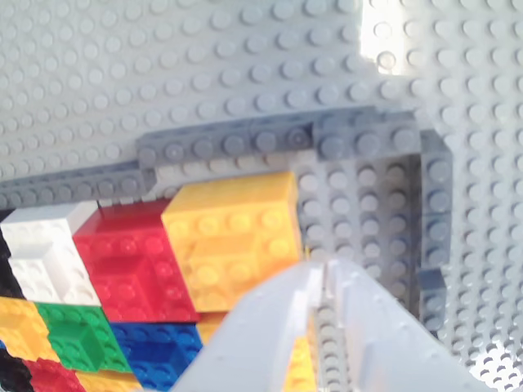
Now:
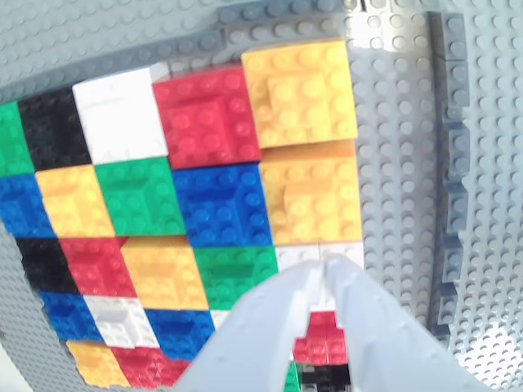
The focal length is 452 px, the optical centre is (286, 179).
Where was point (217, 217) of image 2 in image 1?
[156, 377]
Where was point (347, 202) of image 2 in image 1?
[296, 364]
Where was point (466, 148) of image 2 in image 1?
[440, 306]
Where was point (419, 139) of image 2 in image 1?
[388, 282]
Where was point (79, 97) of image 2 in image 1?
[6, 237]
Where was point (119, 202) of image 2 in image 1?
[61, 347]
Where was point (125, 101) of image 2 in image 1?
[49, 249]
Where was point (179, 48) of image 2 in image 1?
[99, 189]
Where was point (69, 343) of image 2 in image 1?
out of view
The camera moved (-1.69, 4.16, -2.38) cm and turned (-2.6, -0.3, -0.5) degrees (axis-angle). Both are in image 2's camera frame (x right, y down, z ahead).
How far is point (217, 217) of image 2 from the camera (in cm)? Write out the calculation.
In image 1: (156, 377)
Lens distortion: too large to triangulate
Depth by eye ≈ 14.5 cm
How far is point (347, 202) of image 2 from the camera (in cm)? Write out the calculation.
In image 1: (296, 364)
Lens distortion: too large to triangulate
Depth by eye ≈ 15.0 cm
